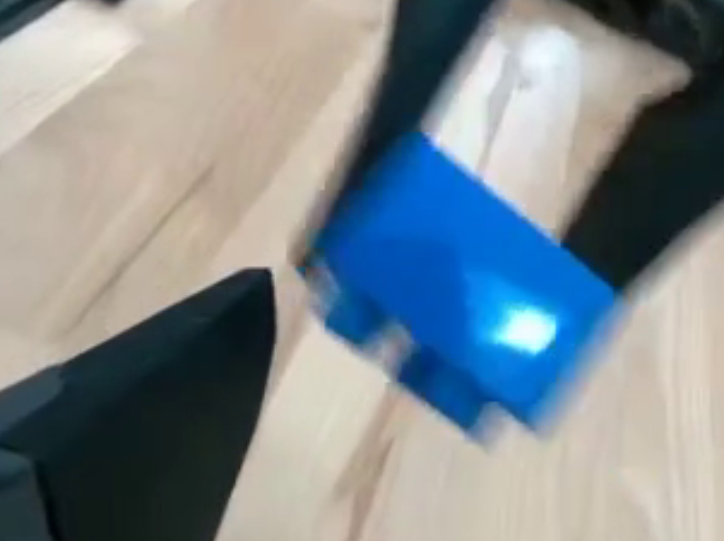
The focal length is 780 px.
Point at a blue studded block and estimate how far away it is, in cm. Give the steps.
Pixel: (441, 268)
Endpoints: (346, 208), (563, 384)
Span in the image = sqrt((563 - 346)**2 + (384 - 208)**2) = 279 px
Physical span ~ 3.3 cm
Depth = focal length * physical span / span in the image = 780 * 3.3 / 279 = 9.2 cm
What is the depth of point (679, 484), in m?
0.319
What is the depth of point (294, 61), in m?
0.421
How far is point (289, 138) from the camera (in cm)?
37.6
